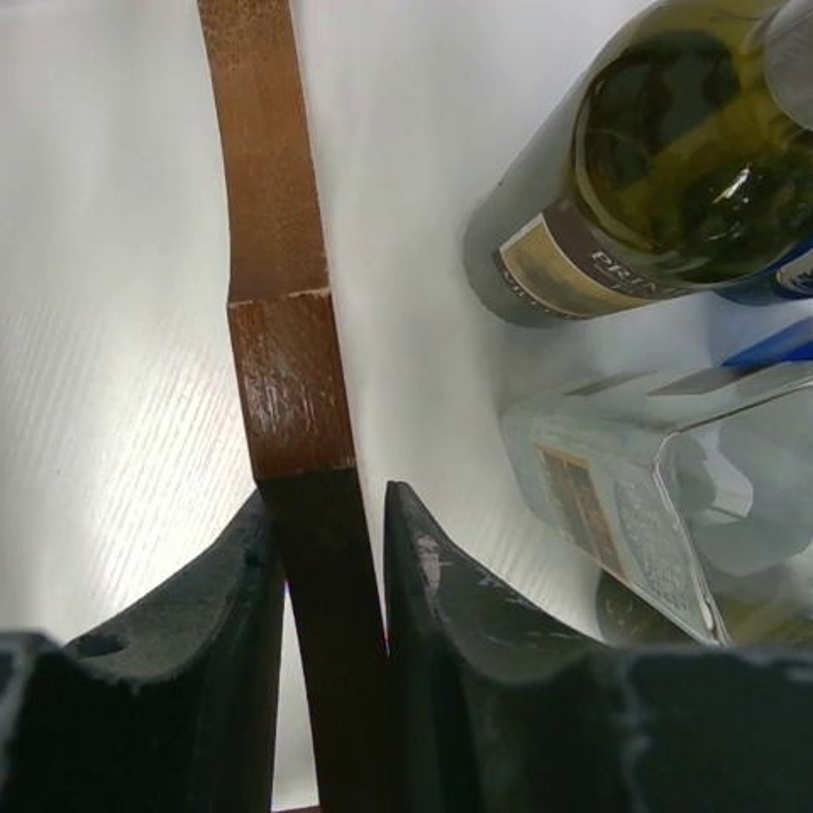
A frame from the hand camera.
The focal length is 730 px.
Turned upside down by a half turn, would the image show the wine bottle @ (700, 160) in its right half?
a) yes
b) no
b
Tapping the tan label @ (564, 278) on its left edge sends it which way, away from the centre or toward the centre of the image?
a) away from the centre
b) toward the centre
a
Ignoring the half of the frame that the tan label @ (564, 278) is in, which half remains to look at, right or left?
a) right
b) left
b
